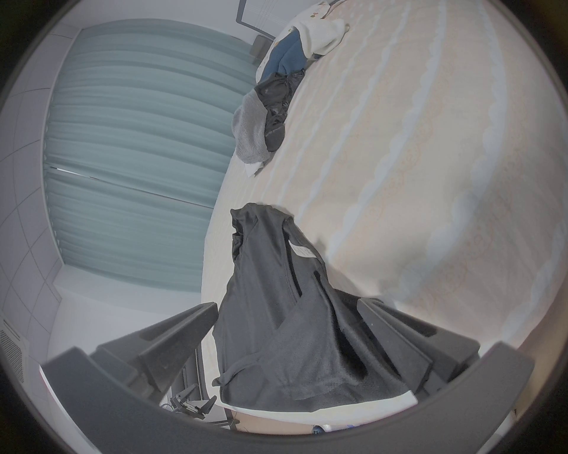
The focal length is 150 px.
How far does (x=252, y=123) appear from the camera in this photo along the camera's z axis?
31.5cm

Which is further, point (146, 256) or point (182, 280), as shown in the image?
point (182, 280)

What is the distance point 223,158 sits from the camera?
139.1cm

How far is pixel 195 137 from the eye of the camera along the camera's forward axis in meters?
1.203

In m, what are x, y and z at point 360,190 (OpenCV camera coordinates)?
(0.075, -0.037, 0.139)

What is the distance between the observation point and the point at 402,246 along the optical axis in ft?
0.315

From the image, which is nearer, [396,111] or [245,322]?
[396,111]

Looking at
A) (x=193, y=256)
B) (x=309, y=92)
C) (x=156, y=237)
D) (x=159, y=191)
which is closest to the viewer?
(x=309, y=92)

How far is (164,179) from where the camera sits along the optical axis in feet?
4.291

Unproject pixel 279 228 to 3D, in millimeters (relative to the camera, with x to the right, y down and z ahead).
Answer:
(-6, 1, 233)

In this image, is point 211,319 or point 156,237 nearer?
point 211,319

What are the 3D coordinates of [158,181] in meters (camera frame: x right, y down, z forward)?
(-1.314, -0.482, 1.292)

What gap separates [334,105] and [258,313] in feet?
1.215

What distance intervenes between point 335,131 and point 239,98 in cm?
150.8

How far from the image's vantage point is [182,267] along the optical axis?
6.678 feet

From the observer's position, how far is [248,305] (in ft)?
0.936

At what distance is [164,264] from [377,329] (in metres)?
2.593

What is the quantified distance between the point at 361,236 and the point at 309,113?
25.9cm

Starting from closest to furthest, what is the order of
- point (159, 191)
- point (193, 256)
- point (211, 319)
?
point (211, 319) < point (159, 191) < point (193, 256)

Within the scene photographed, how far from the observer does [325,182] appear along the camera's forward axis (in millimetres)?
184

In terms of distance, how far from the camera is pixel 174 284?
204.6 cm

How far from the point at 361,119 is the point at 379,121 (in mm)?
29

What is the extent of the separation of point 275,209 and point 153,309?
102.05 inches
